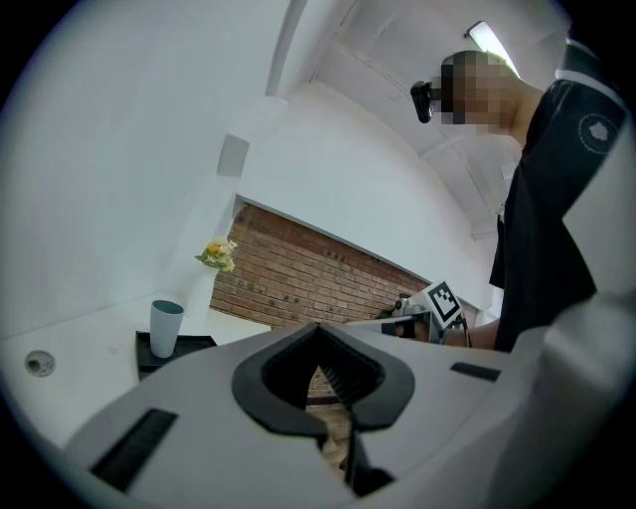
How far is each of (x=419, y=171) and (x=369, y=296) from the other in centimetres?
170.8

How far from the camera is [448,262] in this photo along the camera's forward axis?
166.8cm

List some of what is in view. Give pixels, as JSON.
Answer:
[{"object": "cup", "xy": [166, 327]}]

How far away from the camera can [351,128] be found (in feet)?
3.882

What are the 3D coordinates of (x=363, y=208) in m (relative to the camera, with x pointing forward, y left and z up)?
(1.139, -0.364, 0.358)

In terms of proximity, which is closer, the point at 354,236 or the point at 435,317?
the point at 435,317

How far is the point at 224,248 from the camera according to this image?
533mm

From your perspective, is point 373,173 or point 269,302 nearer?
point 269,302

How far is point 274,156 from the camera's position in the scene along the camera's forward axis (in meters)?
0.901

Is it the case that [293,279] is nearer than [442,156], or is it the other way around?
[293,279]

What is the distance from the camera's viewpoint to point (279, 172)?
908mm

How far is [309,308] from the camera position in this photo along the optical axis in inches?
41.32

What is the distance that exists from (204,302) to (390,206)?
58.63 inches

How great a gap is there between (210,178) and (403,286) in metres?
1.856

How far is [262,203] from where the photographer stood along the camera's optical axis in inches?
33.87

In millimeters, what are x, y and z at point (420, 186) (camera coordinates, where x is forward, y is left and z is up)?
(1529, -1259, 816)

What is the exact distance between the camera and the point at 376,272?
1311mm

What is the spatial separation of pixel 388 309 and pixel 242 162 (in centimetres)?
164.1
